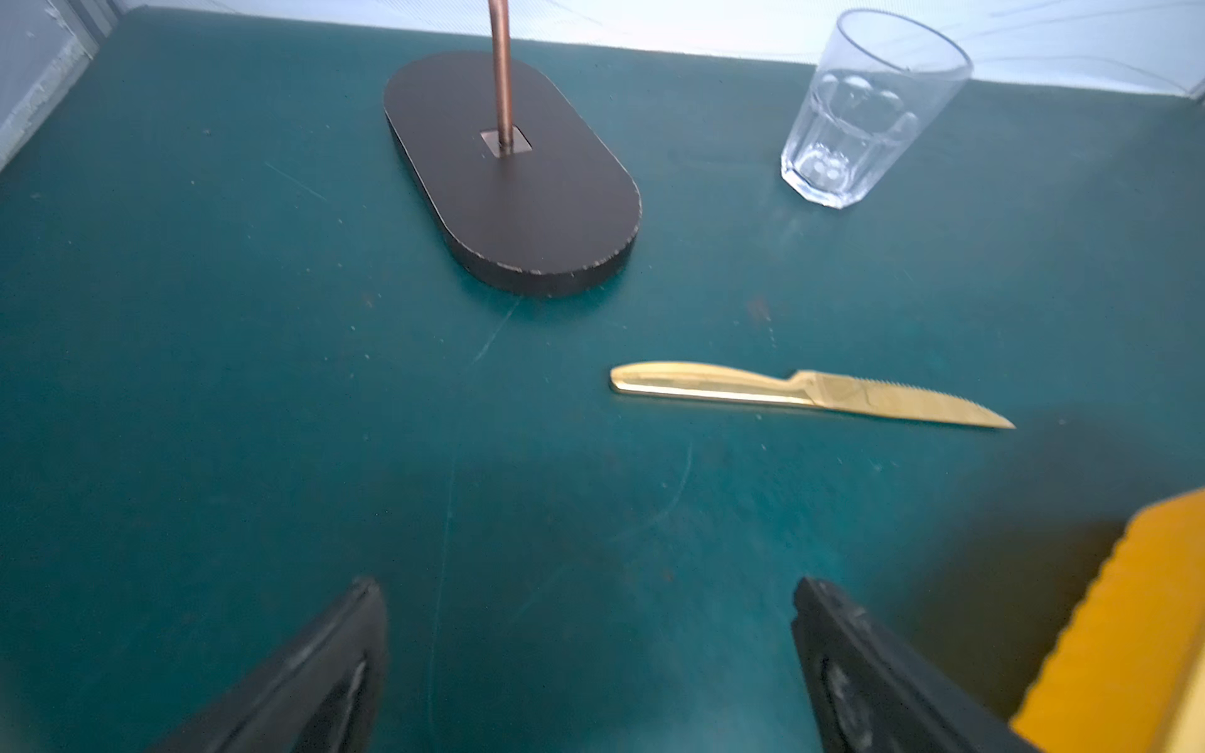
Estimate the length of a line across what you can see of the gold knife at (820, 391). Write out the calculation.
Physical size: about 20.6 cm
Edges: (610, 371), (983, 407)
Apparent size = sqrt((983 - 610)^2 + (407 - 371)^2) = 375 px
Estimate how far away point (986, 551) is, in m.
0.190
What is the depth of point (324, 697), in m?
0.076
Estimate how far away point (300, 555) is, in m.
0.154
